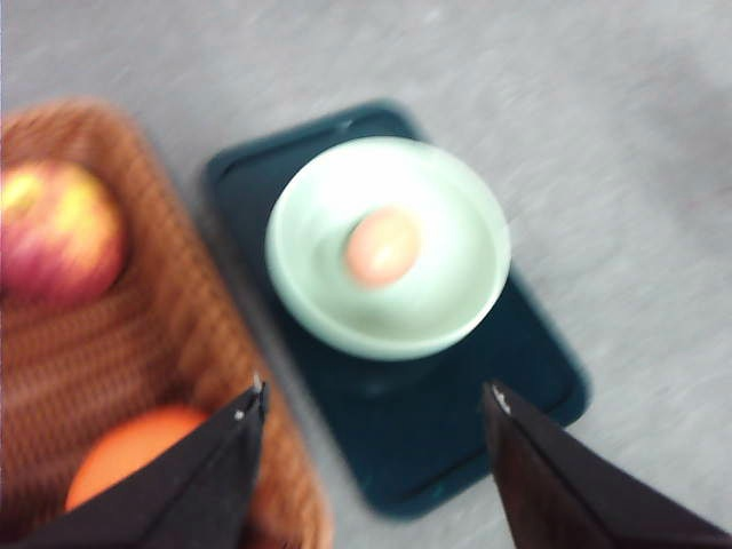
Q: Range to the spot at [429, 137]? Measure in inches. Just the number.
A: 16.0
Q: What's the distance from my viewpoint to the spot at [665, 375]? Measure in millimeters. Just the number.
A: 358
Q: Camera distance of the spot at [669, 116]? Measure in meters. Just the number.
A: 0.456
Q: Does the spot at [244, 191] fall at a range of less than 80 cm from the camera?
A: Yes.
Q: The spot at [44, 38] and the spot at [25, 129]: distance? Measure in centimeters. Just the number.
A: 14.7
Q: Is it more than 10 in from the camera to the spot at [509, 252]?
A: Yes.
